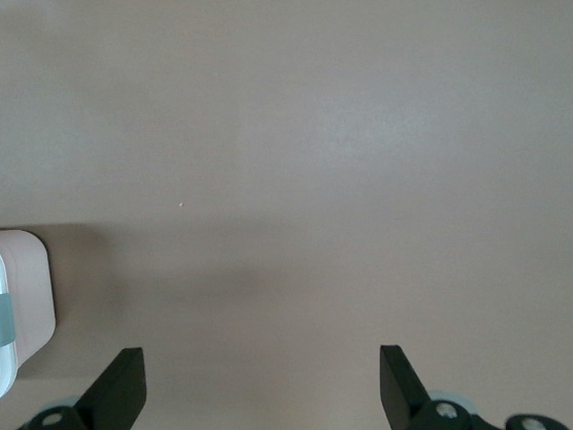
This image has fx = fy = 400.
the spot at pixel (521, 192) z-depth	609 mm
the spot at pixel (555, 51) distance from viewpoint	581 mm
less depth (the spot at pixel (484, 428) vs the spot at pixel (60, 359))	the spot at pixel (484, 428)
